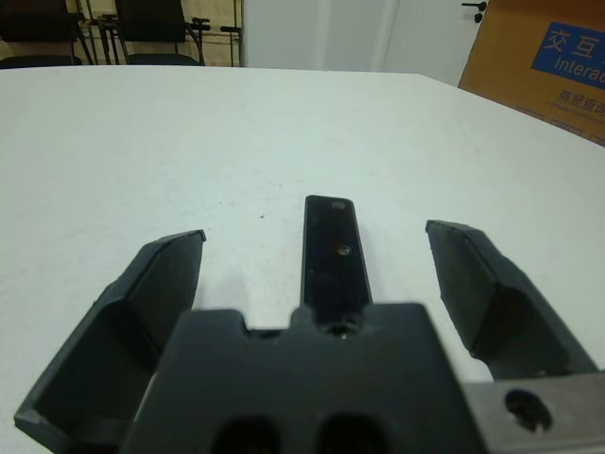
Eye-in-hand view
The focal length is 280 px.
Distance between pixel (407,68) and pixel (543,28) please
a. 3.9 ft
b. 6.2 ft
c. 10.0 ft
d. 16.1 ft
a.
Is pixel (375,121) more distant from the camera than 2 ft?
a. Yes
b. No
b.
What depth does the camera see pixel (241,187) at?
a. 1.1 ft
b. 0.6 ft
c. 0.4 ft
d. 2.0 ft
b.
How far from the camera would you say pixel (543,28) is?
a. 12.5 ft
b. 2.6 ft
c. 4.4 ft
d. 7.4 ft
c.
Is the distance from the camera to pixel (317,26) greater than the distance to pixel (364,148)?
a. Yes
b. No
a.
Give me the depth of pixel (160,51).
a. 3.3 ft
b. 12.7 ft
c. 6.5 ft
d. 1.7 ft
c.
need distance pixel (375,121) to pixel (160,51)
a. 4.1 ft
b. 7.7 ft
b.
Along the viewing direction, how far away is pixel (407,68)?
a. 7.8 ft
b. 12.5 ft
a.
